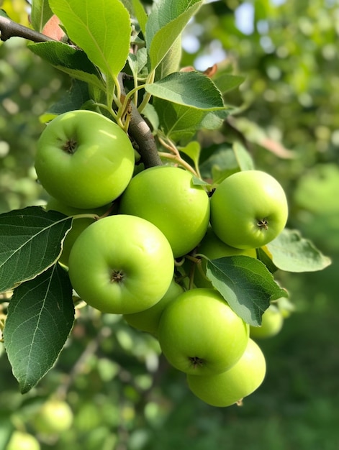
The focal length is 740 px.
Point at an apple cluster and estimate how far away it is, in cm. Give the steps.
Position in the image: (158, 246)
Endpoints: (59, 116), (262, 379)
Apparent span = √((262 - 59)² + (379 - 116)²) = 332 px
True span ≈ 22.8 cm
Depth = focal length × true span / apparent span = 740 × 22.8 / 332 = 50.8 cm
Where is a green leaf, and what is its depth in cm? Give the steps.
Position in the image: (38, 325)
Endpoints: (22, 393), (57, 264)
Apparent span = √((57 - 22)² + (393 - 264)²) = 134 px
True span ≈ 9.1 cm
Depth = focal length × true span / apparent span = 740 × 9.1 / 134 = 50.3 cm
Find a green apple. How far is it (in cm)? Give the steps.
Position in the image: (121, 264)
Endpoints: (68, 268), (173, 261)
Apparent span = √((173 - 68)² + (268 - 261)²) = 105 px
True span ≈ 6.8 cm
Depth = focal length × true span / apparent span = 740 × 6.8 / 105 = 47.9 cm
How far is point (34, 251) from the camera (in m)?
0.51
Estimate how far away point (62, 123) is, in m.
0.50
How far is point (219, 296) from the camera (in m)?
0.52
